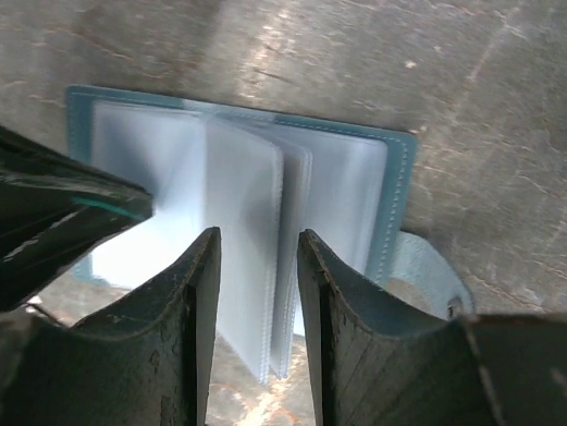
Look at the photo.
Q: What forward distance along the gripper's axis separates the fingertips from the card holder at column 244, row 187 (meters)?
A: 0.027 m
